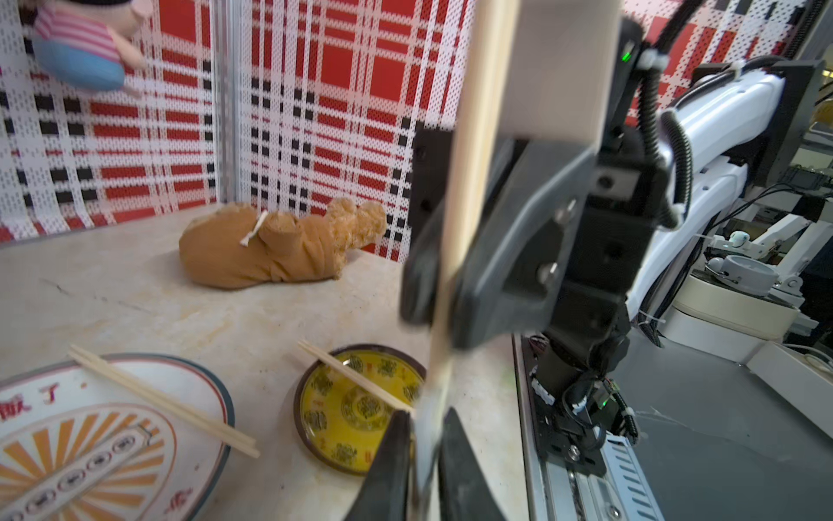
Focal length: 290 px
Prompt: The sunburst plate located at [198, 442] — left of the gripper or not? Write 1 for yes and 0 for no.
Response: 1

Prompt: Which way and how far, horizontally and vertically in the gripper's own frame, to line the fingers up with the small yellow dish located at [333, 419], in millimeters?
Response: Left by 86 millimeters, then down by 174 millimeters

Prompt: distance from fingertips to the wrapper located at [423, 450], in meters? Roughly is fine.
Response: 0.02 meters

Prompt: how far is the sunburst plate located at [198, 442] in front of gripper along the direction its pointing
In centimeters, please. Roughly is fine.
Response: 9 centimeters

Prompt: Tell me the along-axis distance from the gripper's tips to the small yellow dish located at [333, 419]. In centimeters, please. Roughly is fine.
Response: 13 centimeters

